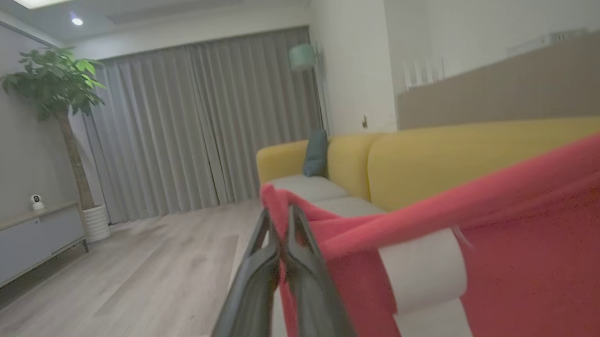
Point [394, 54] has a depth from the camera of 1.74 m.
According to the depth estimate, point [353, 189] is 1.80 m from the camera.
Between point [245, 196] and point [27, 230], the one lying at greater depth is point [245, 196].
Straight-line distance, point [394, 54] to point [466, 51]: 0.39 m.
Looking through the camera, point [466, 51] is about 1.52 m away.
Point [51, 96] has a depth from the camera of 2.38 m.
